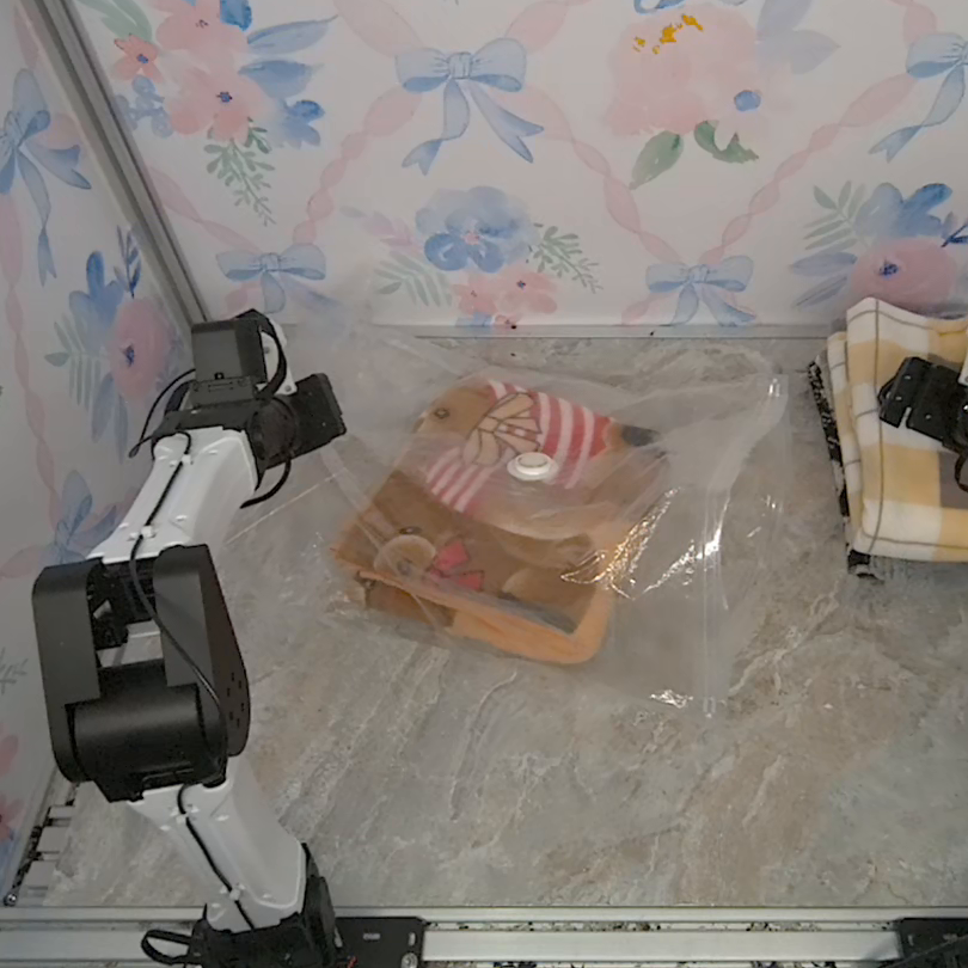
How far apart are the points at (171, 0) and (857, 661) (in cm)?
98.8
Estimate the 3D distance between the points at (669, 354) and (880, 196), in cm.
33.1
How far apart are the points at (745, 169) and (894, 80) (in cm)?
18.9
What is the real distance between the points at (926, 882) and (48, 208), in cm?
108.1
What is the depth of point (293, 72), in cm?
98.4
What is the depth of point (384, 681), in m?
0.92
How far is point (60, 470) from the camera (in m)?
0.94
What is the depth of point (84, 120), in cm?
97.4
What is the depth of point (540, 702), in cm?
90.7
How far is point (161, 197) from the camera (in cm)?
109.6
